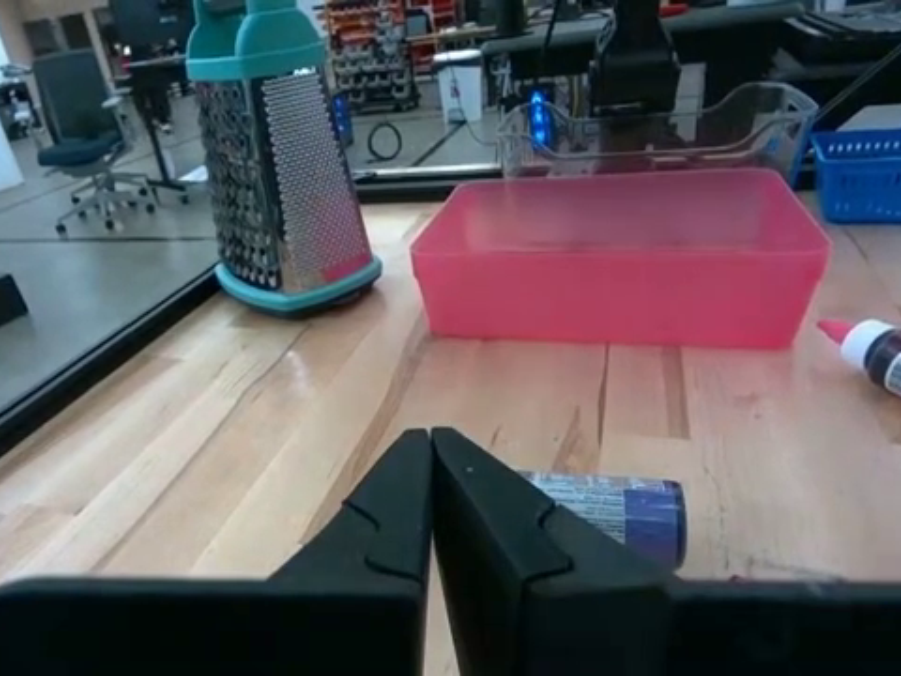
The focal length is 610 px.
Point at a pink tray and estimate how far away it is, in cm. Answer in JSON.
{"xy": [676, 256], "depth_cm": 34.6}
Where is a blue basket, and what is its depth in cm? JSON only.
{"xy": [892, 171], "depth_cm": 47.8}
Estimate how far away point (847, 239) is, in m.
0.495
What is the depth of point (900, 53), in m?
0.543
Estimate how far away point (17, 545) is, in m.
0.315
